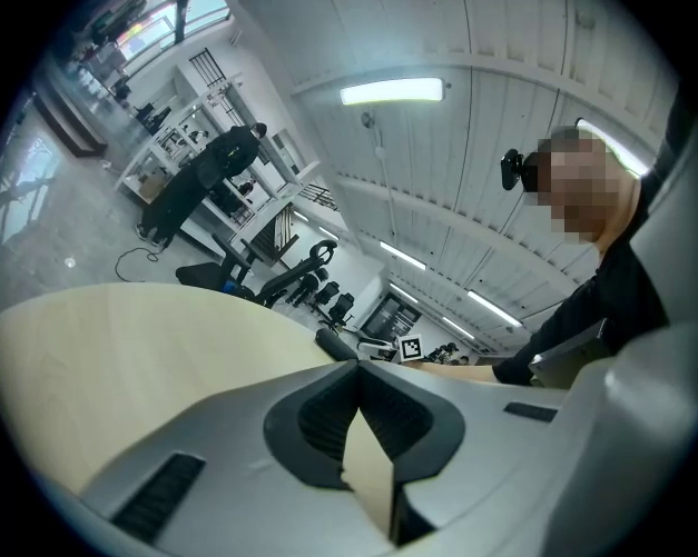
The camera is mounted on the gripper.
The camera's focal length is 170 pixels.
(1) The point at (281, 159) is how far from the camera?
Solution: The camera is 2.13 m from the point at (281, 159).
(2) Which one is more in the foreground, the point at (488, 320) or the marker cube at (412, 350)?
Solution: That's the marker cube at (412, 350).
(3) Depth of the point at (303, 207) from the viewer?
Solution: 6.06 m from the camera.
(4) Estimate the camera's range to the point at (341, 178).
Solution: 3.25 m or so.
(5) Estimate the distance that separates the marker cube at (412, 350) and the point at (341, 178).
Solution: About 3.69 m.
(6) Compare the point at (222, 198) with the point at (282, 237): which one is closer to the camera?
Solution: The point at (222, 198).
(7) How far off is the point at (475, 138) from whoever took this picture?
Solution: 1.09 m, roughly.
